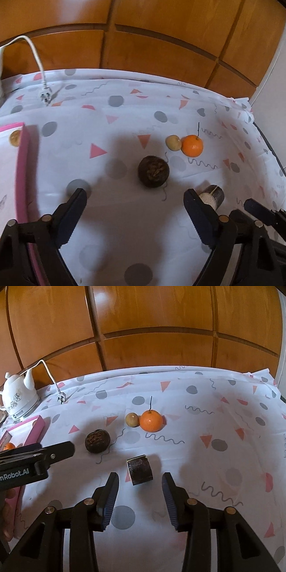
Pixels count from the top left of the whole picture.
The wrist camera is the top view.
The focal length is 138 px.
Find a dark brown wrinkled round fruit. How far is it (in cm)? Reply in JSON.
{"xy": [153, 171], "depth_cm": 17.1}
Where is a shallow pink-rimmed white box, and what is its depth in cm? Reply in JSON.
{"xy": [22, 165], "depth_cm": 13.0}
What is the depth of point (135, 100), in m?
0.272
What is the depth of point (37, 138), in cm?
17.8
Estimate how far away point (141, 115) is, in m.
0.273
